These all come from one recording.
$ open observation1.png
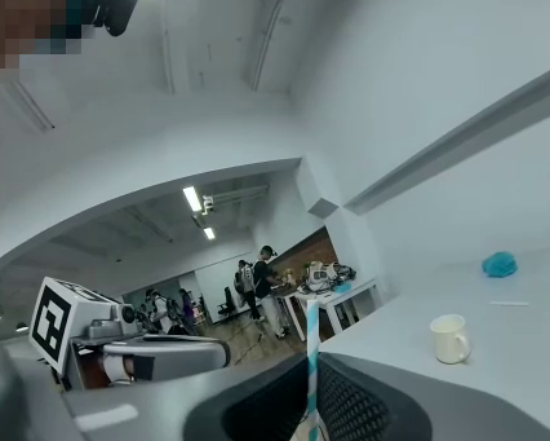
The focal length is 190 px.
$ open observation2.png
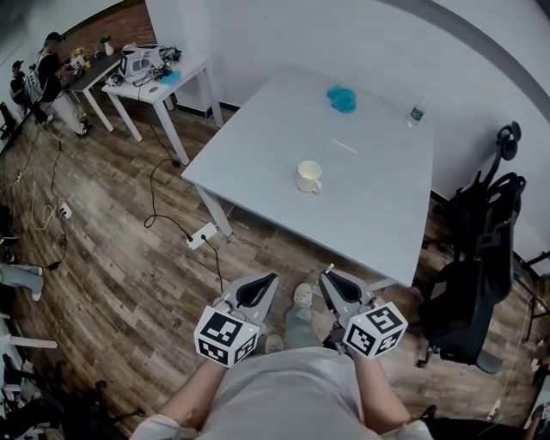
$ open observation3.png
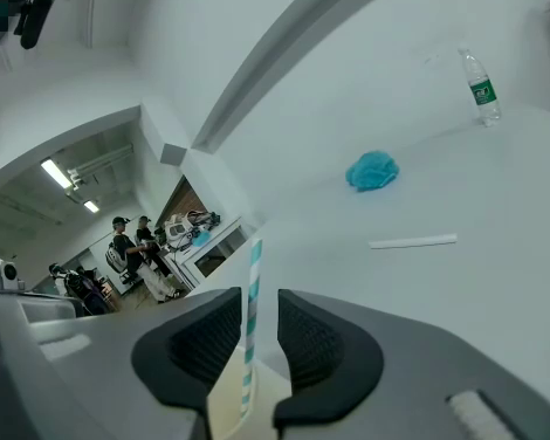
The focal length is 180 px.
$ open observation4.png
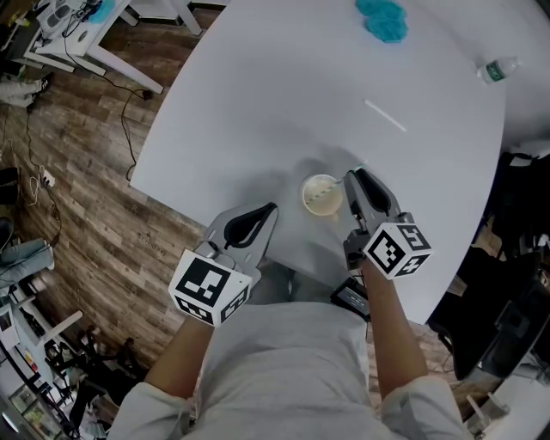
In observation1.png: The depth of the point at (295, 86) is 2.24 m.
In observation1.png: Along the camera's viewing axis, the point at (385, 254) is 1.62 m out.
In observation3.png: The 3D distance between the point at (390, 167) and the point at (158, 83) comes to 1.91 m.
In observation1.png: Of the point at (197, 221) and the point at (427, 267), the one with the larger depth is the point at (197, 221).
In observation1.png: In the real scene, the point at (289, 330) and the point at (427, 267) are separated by 2.55 m, point to point.
